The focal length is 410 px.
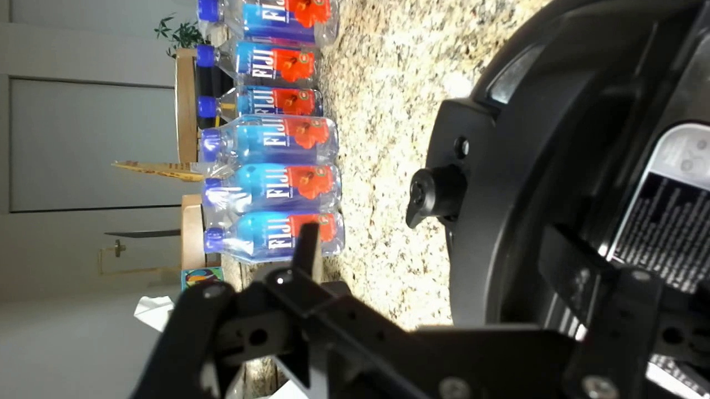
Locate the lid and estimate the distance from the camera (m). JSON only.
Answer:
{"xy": [543, 144], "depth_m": 0.158}

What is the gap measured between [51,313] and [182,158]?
2.587m

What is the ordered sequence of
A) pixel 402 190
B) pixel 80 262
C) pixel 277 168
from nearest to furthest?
pixel 402 190, pixel 277 168, pixel 80 262

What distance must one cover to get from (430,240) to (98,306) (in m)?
3.538

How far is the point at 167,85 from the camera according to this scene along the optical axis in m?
3.647

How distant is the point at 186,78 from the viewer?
1354 mm

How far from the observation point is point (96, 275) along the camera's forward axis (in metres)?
3.196

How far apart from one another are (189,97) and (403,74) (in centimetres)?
114.5

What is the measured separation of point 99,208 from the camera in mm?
3338

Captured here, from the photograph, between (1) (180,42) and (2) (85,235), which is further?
(1) (180,42)

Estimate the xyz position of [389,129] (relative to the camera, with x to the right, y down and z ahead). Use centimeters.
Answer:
(3.4, -7.6, 43.8)

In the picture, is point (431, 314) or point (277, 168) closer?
point (431, 314)

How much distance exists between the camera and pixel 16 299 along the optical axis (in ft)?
9.797

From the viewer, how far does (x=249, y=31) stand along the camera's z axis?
52.6 cm

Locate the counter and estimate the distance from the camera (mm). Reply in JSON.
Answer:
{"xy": [383, 144], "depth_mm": 450}

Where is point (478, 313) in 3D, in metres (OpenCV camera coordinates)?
(0.054, 0.050, 0.179)

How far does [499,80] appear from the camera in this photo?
233 mm

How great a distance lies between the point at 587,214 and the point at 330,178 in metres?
0.413

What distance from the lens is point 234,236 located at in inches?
20.05
